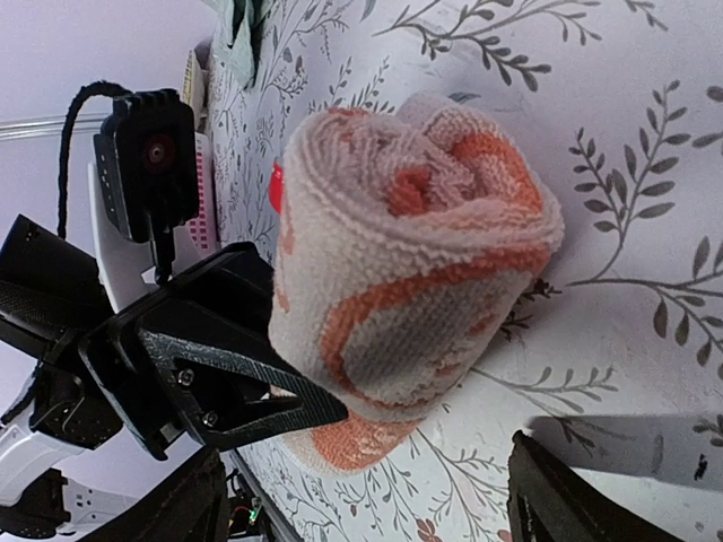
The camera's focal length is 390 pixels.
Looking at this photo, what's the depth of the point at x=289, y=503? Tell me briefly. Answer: From where the picture was taken, the point at x=289, y=503 is about 32.9 centimetres away.
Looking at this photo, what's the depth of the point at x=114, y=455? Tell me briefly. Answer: From where the picture was taken, the point at x=114, y=455 is about 59.7 centimetres away.
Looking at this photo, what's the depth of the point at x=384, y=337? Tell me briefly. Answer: From where the picture was taken, the point at x=384, y=337 is about 6.7 centimetres away.
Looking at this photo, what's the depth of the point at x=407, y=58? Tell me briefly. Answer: From where the picture was taken, the point at x=407, y=58 is about 12.3 centimetres away.
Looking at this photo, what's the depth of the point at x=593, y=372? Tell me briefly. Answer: From where the picture was taken, the point at x=593, y=372 is about 7.5 centimetres away.
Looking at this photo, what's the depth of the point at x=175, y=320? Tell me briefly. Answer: From where the picture was taken, the point at x=175, y=320 is about 12.3 centimetres away.
